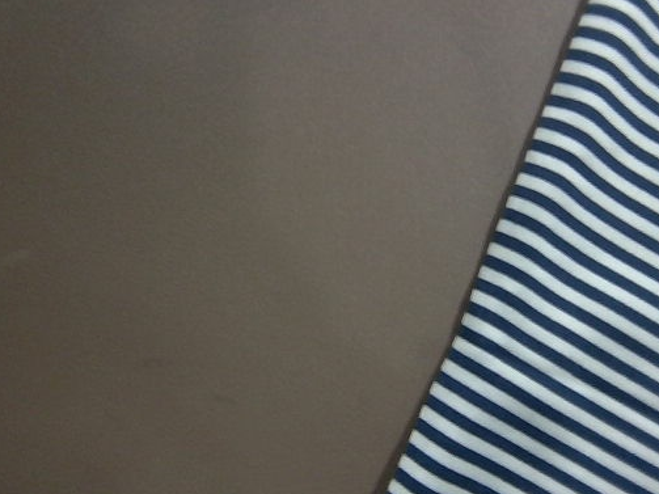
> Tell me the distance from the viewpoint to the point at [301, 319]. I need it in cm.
Approximately 15.5 cm.
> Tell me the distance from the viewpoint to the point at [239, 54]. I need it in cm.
Approximately 15.8 cm.
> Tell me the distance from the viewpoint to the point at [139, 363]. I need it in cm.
Approximately 15.6 cm.
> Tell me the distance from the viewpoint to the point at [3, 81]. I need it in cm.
Approximately 15.9 cm.
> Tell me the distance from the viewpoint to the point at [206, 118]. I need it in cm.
Approximately 15.8 cm.
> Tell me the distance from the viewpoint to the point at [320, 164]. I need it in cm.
Approximately 15.7 cm.
